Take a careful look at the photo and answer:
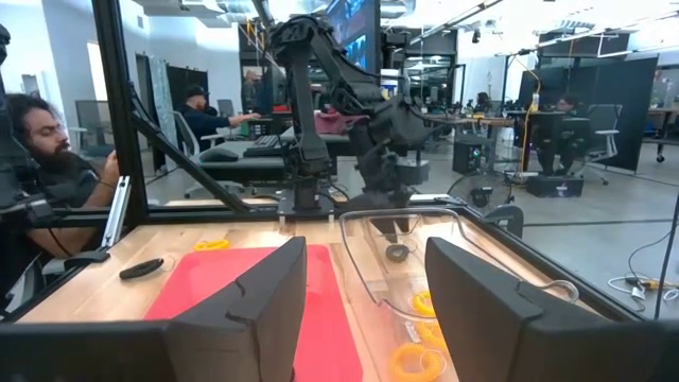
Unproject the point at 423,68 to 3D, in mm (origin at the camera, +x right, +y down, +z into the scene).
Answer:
(1327, -1892, 5191)

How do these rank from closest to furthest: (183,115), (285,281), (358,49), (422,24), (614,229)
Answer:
(285,281)
(358,49)
(614,229)
(183,115)
(422,24)

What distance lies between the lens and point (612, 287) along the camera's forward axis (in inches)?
81.89

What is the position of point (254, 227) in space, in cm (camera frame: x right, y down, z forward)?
(-17.0, 7.1, 70.9)

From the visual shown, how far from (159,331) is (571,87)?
5.117 metres

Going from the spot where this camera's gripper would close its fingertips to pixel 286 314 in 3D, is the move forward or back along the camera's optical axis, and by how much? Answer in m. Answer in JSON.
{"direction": "back", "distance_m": 0.032}

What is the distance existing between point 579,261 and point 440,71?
3.605 metres

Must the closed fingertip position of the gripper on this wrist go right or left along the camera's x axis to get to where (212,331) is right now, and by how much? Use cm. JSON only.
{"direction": "left", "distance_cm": 2.6}

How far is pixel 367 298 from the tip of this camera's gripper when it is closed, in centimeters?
37.4

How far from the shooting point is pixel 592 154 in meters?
3.856

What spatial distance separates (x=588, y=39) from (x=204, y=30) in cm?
526.3

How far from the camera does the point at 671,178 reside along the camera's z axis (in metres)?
4.608

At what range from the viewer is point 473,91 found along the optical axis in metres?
5.156

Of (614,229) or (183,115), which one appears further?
(183,115)

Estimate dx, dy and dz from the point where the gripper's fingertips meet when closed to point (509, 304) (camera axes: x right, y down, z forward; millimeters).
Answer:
(22, 2, -45)

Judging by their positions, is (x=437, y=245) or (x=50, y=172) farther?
(x=50, y=172)

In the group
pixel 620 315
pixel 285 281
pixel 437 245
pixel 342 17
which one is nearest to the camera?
pixel 285 281

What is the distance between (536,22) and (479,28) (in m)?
0.749

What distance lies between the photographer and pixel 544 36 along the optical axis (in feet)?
15.736

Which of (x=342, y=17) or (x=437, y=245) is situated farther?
(x=342, y=17)

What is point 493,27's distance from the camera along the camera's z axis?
496.8 centimetres

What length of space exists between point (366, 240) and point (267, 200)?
33.5cm

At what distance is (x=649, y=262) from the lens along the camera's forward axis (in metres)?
2.386

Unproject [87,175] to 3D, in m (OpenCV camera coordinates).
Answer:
(-0.950, -0.068, 1.300)

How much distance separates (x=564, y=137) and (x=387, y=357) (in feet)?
13.983

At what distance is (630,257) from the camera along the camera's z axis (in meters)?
2.474

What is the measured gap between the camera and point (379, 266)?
547 mm
